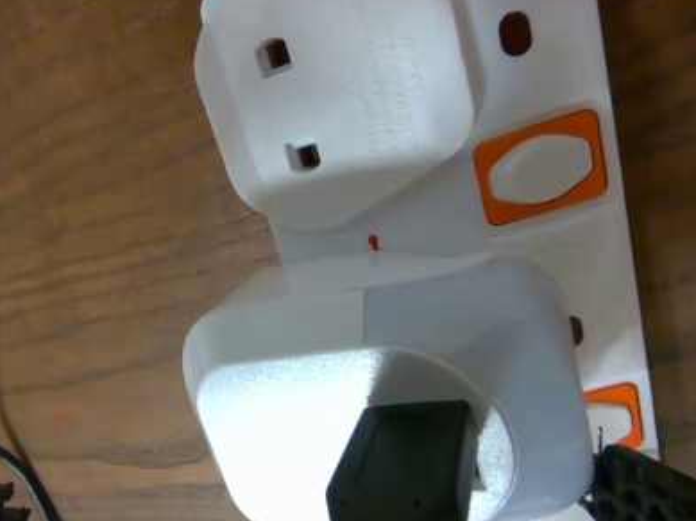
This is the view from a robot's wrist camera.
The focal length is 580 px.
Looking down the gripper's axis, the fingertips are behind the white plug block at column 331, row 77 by 3.8 centimetres.
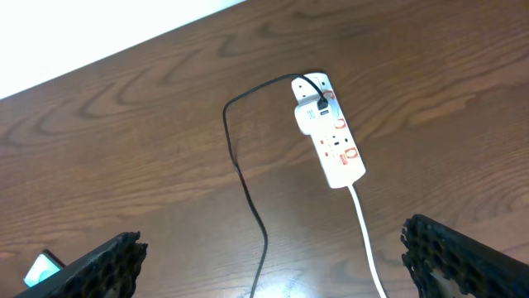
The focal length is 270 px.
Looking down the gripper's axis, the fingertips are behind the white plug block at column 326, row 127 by 36.0 centimetres.
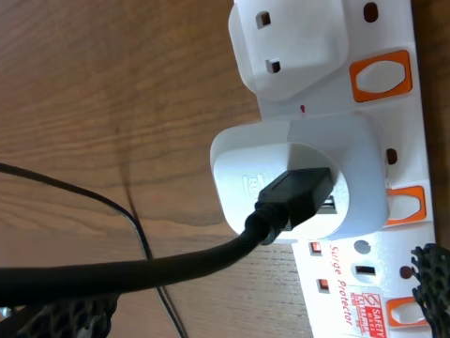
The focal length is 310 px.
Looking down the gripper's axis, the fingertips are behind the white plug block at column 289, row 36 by 5.9 centimetres.
